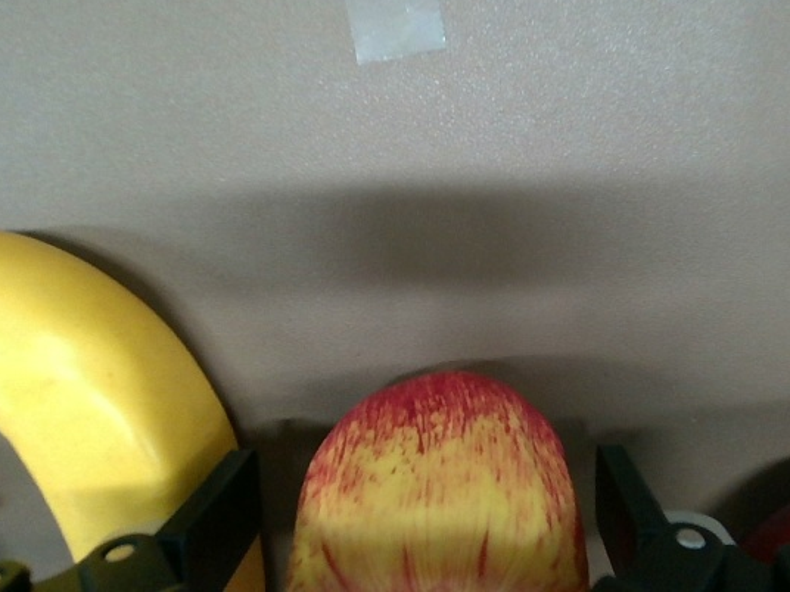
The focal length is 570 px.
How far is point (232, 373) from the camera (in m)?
0.16
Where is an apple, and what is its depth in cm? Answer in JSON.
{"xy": [438, 489], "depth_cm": 10.7}
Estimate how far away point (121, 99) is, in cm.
14.9
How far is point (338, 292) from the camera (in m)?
0.16
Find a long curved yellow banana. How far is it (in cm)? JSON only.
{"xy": [111, 414], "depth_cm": 12.8}
